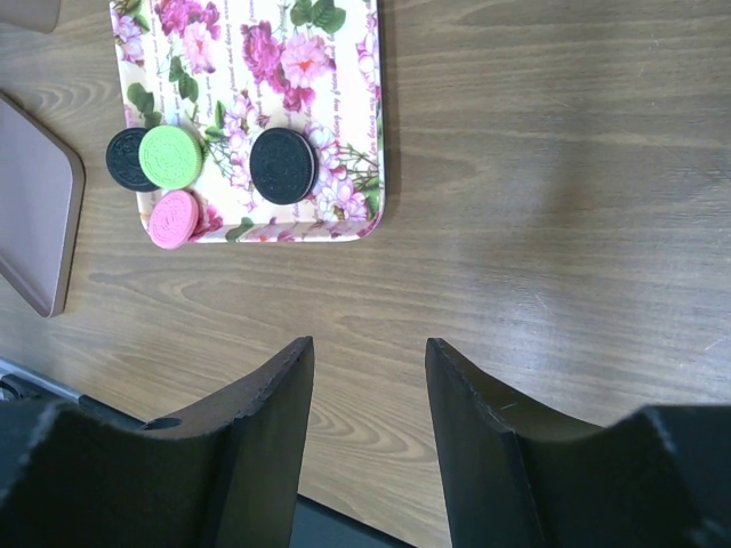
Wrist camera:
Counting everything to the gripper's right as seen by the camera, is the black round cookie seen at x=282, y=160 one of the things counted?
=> no
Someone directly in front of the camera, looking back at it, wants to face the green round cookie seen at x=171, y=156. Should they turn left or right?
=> right
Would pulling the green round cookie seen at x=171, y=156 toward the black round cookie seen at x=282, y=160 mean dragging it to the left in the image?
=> no
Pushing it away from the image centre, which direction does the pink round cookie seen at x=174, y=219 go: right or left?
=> left
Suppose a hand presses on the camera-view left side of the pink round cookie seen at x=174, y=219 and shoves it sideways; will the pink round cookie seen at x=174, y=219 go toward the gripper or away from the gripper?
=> toward the gripper
